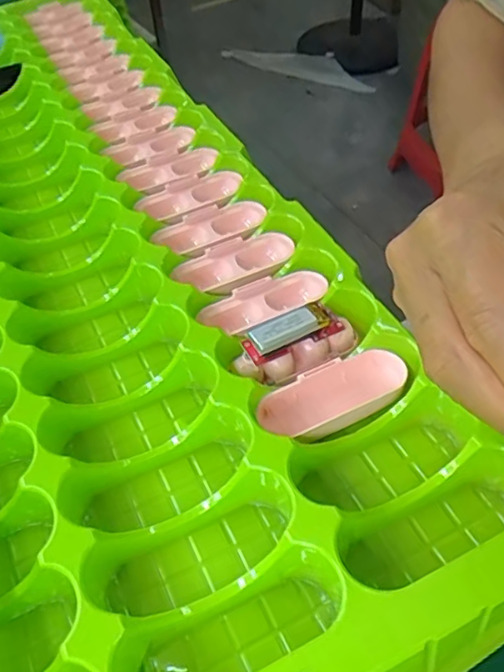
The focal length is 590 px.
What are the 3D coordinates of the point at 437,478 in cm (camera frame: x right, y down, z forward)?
(6.6, 5.1, 21.5)

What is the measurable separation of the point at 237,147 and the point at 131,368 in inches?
5.72

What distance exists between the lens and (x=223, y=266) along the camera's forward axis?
0.294 meters

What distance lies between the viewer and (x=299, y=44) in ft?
5.812

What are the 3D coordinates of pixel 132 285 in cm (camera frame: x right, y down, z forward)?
(-5.9, -2.5, 29.0)

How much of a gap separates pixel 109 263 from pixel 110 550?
15.6cm

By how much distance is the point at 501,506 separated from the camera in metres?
0.218

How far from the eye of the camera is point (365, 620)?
0.557ft

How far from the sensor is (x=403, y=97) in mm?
1601

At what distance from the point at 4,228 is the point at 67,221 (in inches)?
1.39

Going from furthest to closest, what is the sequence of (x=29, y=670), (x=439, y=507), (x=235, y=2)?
(x=235, y=2)
(x=439, y=507)
(x=29, y=670)

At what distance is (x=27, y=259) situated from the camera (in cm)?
31.8

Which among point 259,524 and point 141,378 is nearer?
point 259,524

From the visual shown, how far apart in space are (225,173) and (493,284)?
195 millimetres

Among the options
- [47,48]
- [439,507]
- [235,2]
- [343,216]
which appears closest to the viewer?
[439,507]

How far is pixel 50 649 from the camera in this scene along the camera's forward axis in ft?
0.641

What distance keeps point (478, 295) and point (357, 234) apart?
1.266 metres

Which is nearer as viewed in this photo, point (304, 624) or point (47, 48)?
point (304, 624)

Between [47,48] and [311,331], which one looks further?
[47,48]

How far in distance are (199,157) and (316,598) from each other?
25.2 centimetres

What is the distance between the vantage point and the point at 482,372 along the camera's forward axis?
0.182 metres

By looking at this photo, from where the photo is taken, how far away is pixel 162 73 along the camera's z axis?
1.296 ft

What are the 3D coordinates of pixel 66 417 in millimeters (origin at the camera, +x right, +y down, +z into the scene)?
(-75, 33, 238)
